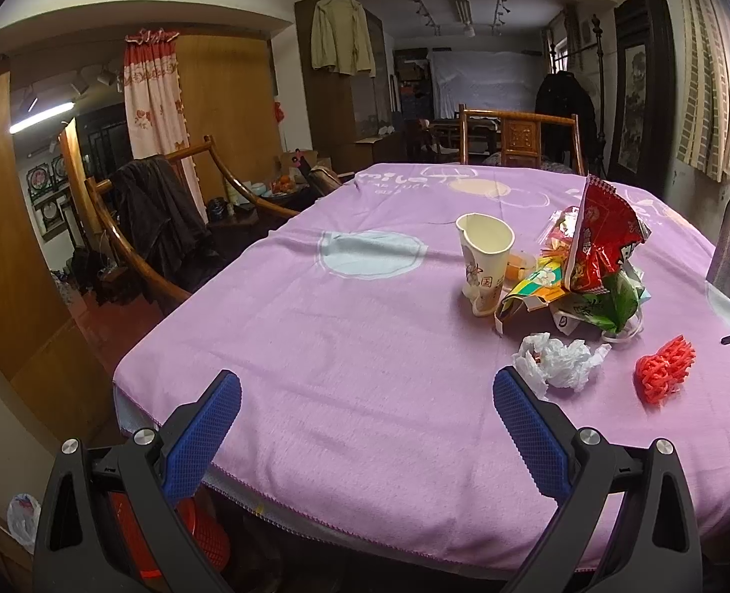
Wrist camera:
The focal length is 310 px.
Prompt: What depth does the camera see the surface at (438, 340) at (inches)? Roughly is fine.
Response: 10in

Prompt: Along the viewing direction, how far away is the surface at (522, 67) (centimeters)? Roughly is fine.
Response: 342cm

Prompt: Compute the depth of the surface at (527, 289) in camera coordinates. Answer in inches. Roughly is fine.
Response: 9in

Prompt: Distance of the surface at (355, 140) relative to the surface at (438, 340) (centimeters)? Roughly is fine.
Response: 246cm

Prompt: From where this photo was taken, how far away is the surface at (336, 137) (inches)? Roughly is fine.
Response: 92in

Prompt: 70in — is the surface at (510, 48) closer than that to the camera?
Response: no

